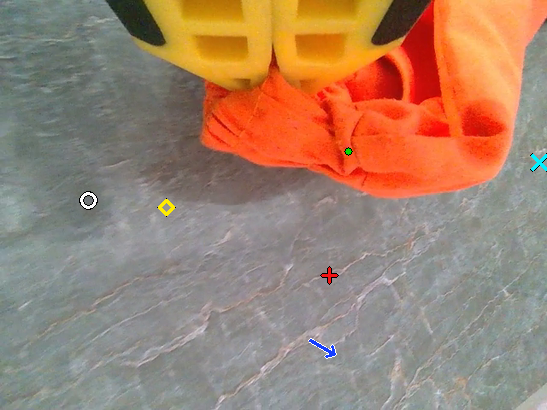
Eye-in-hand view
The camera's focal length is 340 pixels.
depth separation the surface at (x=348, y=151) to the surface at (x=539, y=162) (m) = 0.221
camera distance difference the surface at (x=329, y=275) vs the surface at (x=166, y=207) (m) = 0.043
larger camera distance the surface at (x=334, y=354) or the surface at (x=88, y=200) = surface at (x=334, y=354)
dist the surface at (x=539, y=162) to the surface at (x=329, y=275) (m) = 0.262
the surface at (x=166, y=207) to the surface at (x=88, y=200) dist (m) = 0.030
